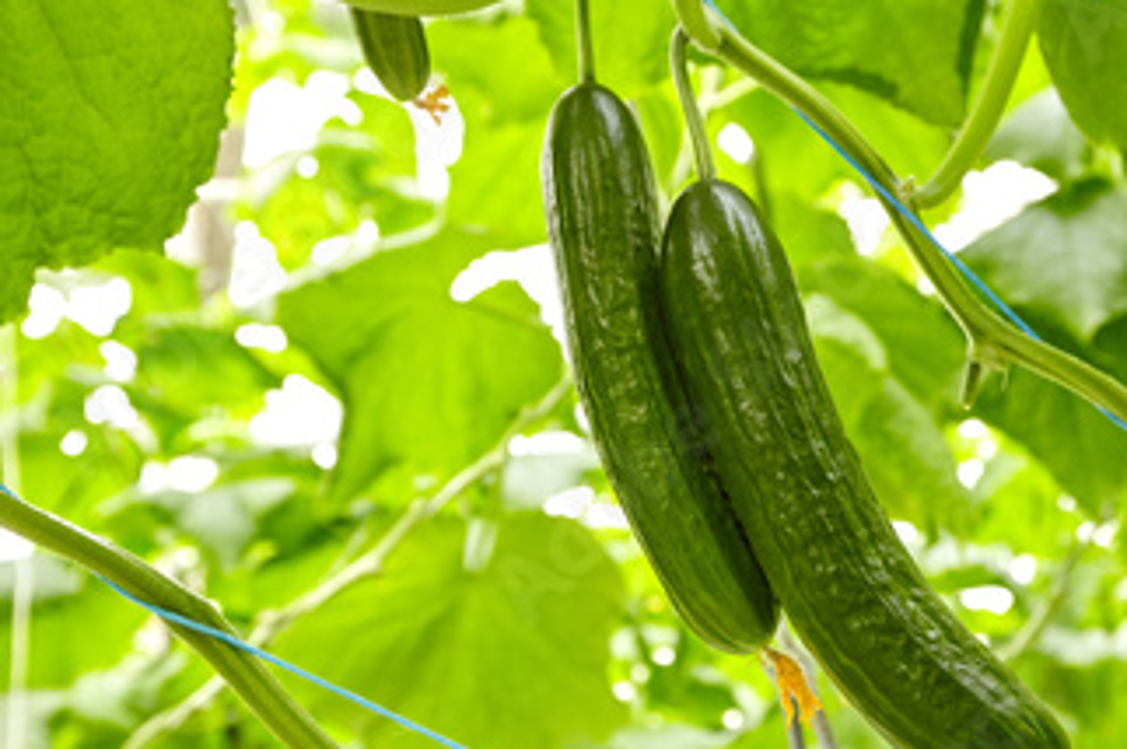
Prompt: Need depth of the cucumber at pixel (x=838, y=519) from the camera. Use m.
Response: The depth is 0.602 meters.

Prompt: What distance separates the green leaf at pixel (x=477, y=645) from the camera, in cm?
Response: Roughly 101.2 centimeters.

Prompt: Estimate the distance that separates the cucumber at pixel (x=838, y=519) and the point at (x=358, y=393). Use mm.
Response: About 446 millimeters, straight-line.

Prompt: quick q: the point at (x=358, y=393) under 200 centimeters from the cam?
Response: yes

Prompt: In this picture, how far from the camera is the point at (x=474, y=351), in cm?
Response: It's roughly 102.0 centimeters from the lens.

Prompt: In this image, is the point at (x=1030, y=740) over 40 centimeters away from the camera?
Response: yes

